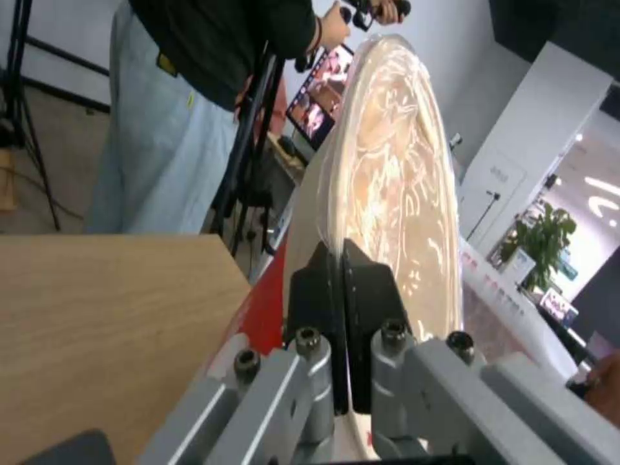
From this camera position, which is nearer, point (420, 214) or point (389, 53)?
point (389, 53)

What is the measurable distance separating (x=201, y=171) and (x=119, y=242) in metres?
0.36

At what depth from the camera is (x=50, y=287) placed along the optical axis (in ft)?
1.24

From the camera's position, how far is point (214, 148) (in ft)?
2.71

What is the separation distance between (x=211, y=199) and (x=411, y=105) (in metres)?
0.75

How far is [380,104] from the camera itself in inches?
7.90

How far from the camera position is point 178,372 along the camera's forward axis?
404 mm

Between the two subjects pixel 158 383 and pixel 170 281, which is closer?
pixel 158 383

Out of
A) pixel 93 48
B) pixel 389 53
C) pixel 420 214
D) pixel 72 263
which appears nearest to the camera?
pixel 389 53

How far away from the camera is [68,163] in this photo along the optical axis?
161.3 centimetres

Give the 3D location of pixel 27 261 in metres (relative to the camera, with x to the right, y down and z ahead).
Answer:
(-0.349, 0.023, 0.385)

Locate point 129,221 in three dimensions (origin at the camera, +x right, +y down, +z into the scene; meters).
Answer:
(-0.473, -0.029, 0.820)

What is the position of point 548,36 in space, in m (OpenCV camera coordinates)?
(2.956, -1.863, 3.860)

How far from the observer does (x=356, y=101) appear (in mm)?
160

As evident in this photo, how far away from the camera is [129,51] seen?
0.69 meters

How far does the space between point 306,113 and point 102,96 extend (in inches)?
60.56

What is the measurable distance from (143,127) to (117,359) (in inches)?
19.05

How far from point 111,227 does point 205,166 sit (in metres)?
0.31

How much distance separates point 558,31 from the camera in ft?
12.22

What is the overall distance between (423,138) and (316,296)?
0.493 feet

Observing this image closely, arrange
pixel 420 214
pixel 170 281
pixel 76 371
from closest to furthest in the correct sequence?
1. pixel 420 214
2. pixel 76 371
3. pixel 170 281

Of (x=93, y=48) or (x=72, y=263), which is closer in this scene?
(x=72, y=263)

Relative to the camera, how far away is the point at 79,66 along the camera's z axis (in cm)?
191.7
